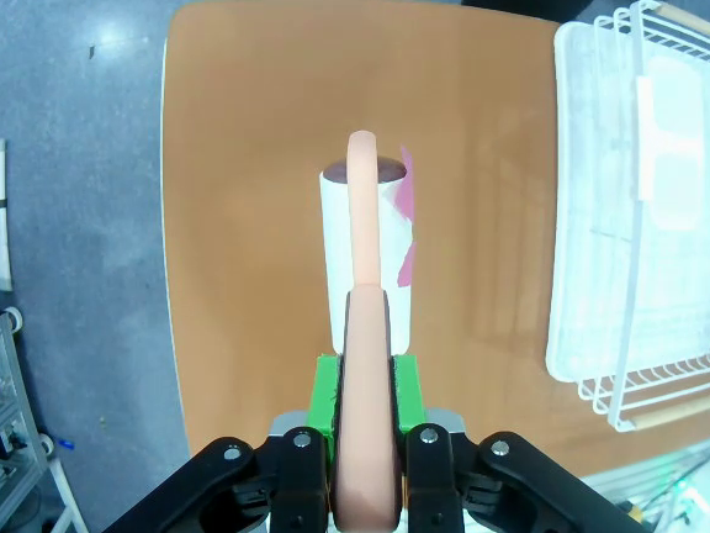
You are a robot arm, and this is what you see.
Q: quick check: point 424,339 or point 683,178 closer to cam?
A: point 683,178
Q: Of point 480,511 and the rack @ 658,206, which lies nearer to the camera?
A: point 480,511
